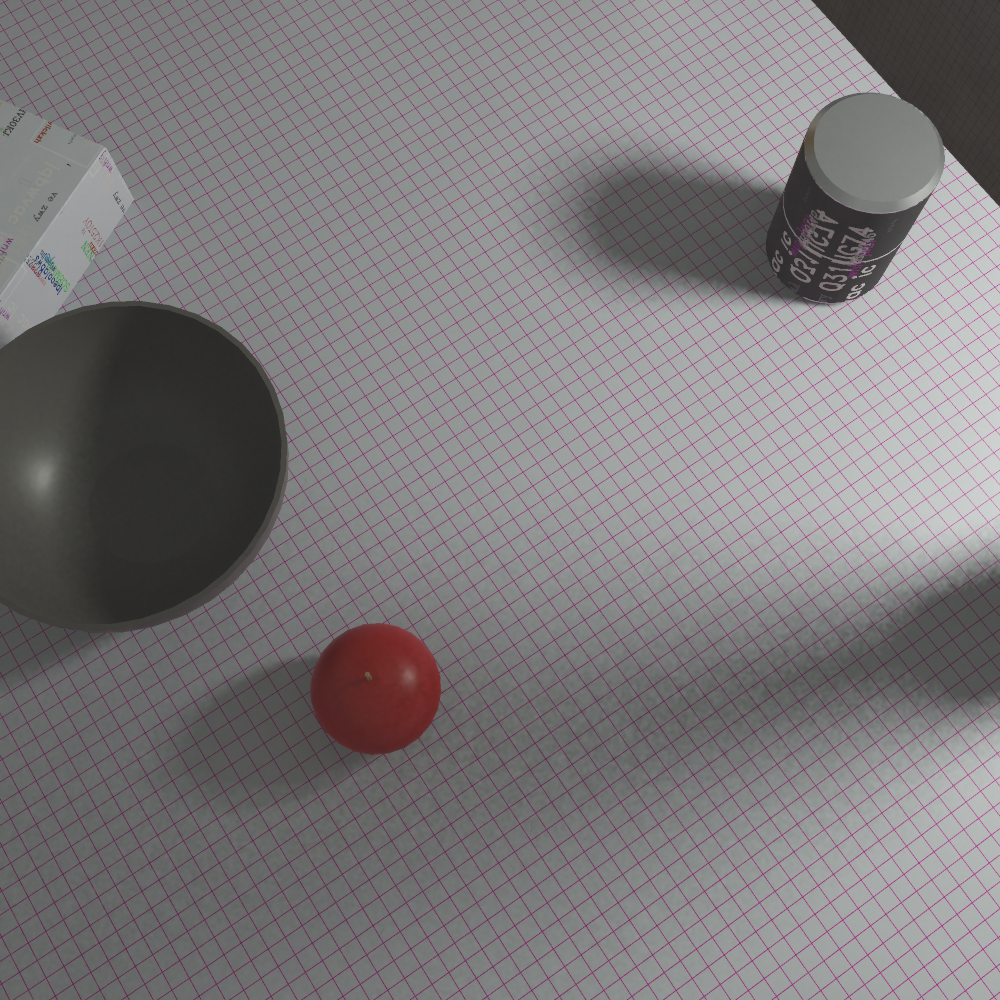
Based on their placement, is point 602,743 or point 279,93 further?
point 279,93

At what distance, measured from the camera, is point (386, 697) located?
0.60 meters

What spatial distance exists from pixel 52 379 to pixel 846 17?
81.8 cm

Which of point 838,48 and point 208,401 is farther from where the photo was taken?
point 838,48

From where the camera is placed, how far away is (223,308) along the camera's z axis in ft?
2.41

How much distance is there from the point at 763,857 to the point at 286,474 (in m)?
0.32

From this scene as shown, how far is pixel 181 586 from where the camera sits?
66.6 centimetres

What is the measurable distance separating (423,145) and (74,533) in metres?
0.32

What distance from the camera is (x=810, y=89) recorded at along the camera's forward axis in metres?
0.78

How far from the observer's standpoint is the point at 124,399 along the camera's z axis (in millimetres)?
697

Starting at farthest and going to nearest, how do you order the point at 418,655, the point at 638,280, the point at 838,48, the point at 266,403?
the point at 838,48, the point at 638,280, the point at 266,403, the point at 418,655

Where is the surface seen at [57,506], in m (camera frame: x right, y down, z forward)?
(-0.250, 0.004, 0.685)

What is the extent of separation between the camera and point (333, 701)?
60.3 centimetres

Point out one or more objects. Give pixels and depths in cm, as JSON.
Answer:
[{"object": "can", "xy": [853, 196], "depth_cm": 62.9}]

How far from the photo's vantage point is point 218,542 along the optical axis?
2.232ft

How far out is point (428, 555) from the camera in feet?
2.25

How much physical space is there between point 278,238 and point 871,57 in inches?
25.90

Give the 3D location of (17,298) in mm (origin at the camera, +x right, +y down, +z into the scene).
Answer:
(-274, -115, 690)
